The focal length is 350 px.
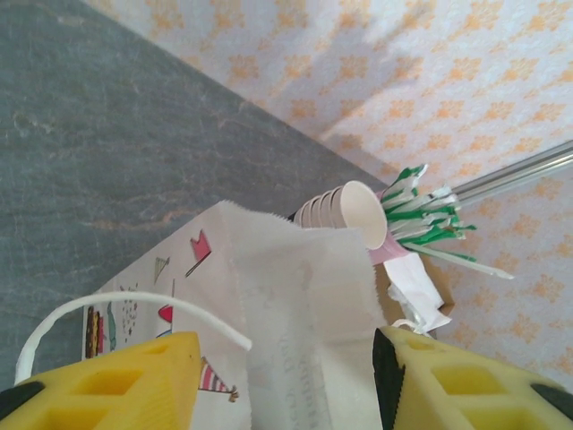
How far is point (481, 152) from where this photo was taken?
787 millimetres

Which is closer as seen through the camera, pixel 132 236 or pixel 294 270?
pixel 294 270

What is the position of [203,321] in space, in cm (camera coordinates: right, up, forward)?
(-3.8, -5.1, 16.9)

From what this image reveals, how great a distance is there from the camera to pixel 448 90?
0.639 m

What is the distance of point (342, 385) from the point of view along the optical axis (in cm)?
23.8

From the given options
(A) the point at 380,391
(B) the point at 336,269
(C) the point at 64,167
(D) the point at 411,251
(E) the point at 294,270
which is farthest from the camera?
(D) the point at 411,251

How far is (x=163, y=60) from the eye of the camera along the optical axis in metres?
0.539

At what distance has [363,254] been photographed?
23.6 centimetres

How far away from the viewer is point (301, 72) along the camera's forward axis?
61.2 cm

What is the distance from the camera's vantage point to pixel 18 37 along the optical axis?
1.330 ft

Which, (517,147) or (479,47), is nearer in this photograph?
(479,47)

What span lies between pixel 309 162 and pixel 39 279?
1.605 feet

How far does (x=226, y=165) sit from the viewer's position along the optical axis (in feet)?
1.806

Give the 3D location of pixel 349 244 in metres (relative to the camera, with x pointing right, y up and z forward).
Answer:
(0.046, -0.019, 0.241)

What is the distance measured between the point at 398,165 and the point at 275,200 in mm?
388

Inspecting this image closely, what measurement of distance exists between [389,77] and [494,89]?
7.69 inches

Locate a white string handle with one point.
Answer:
(132, 296)

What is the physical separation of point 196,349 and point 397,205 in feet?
1.423
